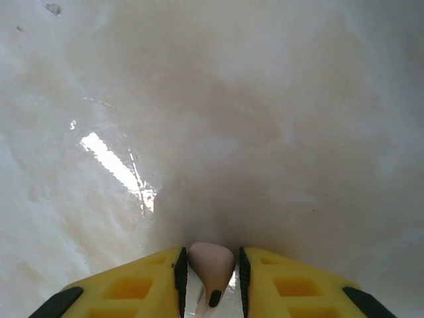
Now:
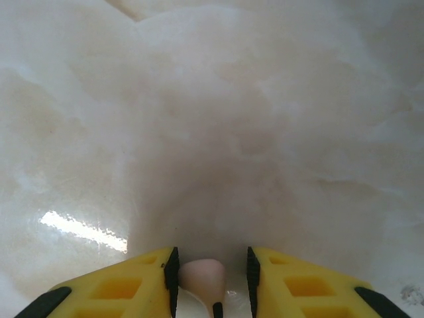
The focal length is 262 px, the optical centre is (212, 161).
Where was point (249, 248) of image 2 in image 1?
on the gripper
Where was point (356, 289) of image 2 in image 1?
on the gripper
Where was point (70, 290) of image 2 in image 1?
on the gripper
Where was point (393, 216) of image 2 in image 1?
out of view
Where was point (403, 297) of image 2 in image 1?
out of view
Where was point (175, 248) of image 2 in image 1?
on the gripper
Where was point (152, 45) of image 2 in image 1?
out of view
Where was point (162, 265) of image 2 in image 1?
on the gripper
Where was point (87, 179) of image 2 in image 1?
[352, 161]
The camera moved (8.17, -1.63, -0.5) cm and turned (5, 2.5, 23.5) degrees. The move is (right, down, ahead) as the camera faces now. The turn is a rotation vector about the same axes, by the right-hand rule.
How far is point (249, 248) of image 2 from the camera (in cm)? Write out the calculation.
In image 1: it moves with the camera, so can't triangulate
Estimated depth ≈ 8.9 cm
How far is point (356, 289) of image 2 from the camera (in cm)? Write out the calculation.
In image 1: it moves with the camera, so can't triangulate
Estimated depth ≈ 6.2 cm
